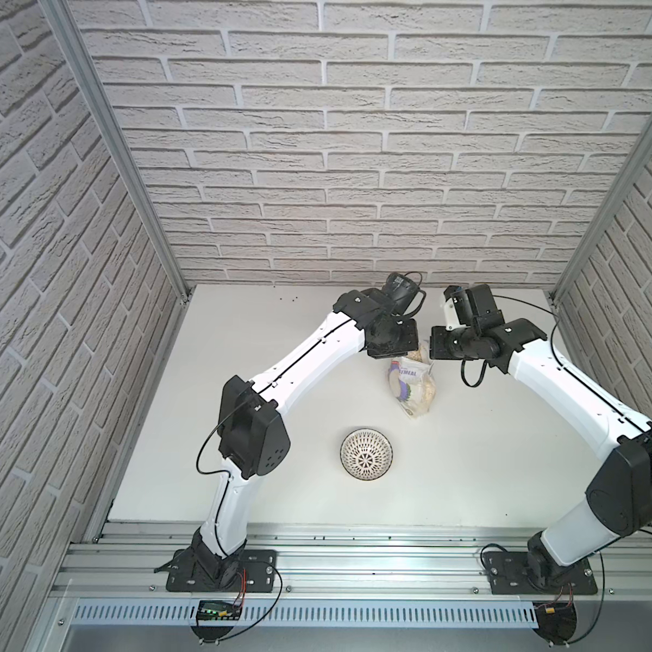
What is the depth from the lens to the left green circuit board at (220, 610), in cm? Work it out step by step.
Physical size ≈ 8.6 cm
Opposite edges: (198, 610), (242, 610)
Size in pixels = 242 - 198 = 44 px
Focal length ≈ 390 px
Distance = focal length * physical size / size in pixels = 390 * 8.6 / 44 = 76.2 cm
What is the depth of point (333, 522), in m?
0.81
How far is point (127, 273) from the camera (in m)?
0.96
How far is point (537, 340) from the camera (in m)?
0.58
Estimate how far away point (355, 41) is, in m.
0.75
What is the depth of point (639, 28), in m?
0.74
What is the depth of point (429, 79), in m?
0.80
